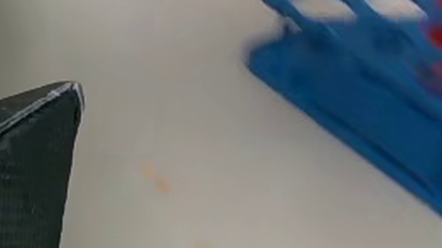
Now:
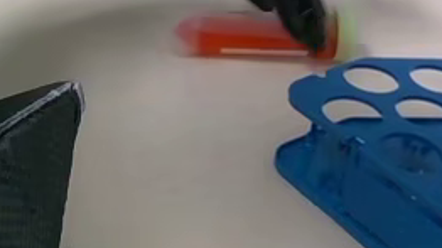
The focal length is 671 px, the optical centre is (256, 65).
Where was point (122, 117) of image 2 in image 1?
[90, 21]
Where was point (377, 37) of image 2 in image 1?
out of view
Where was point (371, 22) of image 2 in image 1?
out of view
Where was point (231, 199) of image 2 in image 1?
[205, 96]
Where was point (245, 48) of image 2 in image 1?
out of view
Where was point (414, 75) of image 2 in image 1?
out of view
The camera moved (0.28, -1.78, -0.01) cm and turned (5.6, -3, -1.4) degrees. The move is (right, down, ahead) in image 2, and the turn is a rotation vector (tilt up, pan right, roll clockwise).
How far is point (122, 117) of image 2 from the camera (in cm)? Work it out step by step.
Same point in image 1: (90, 21)
Lens distortion: small
With the camera's turn undone = (90, 21) rotated by (-5.6, 3, 1.4) degrees = (127, 83)
Parallax in y = 83 - 117 = -34 px
Pixels from centre = 83 - 65 = 18 px
Depth = (focal length · move down - pixels from centre · move ahead) / parallax = (671 · (-1.78) - 18 · (-0.01)) / (-34) = (-1194.38 - (-0.18)) / (-34) = -1194.2 / (-34) = 35.1 cm
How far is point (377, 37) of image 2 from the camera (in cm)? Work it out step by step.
Same point in image 1: out of view, so can't triangulate
Depth ≈ 46.1 cm
